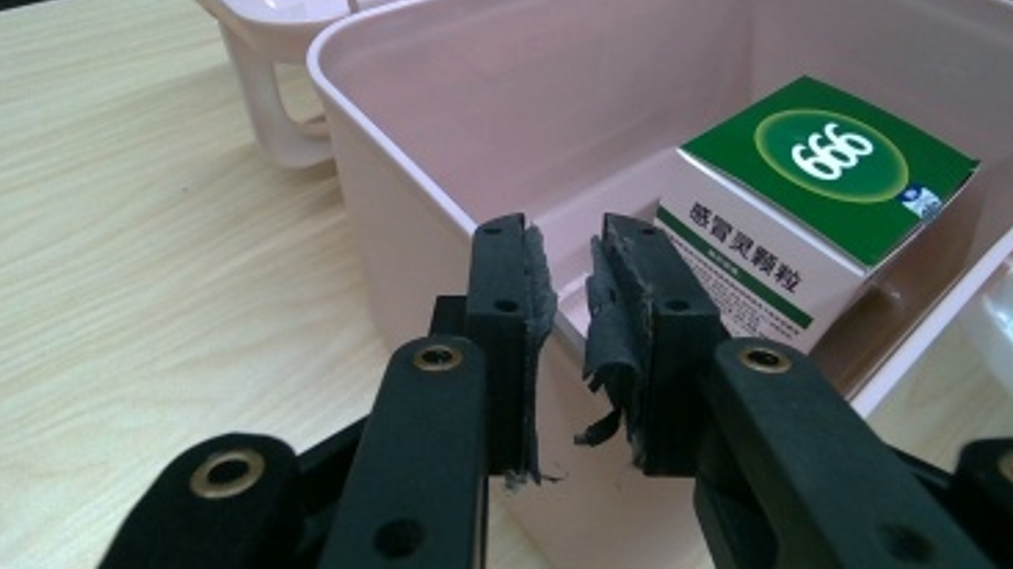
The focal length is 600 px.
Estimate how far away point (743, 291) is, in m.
0.223
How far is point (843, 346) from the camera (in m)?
0.254
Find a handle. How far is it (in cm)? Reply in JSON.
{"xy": [296, 142], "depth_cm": 27.5}
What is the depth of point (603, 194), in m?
0.300
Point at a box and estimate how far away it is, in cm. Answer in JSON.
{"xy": [807, 186], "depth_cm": 20.5}
